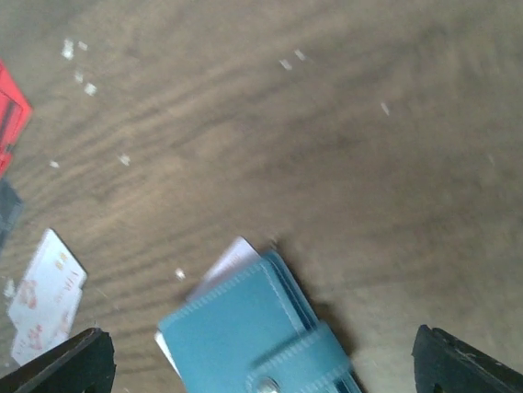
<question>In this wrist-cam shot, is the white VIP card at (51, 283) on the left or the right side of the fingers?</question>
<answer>left</answer>
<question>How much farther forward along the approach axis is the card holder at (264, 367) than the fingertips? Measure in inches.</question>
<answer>1.7 inches</answer>
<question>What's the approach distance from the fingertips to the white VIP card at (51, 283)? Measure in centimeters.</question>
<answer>14.4 centimeters</answer>
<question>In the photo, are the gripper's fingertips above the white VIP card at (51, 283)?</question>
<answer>no</answer>
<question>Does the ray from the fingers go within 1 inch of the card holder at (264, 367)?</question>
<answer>no</answer>
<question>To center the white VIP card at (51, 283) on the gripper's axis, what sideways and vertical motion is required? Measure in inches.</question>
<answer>6.1 inches to the left, 3.2 inches down</answer>
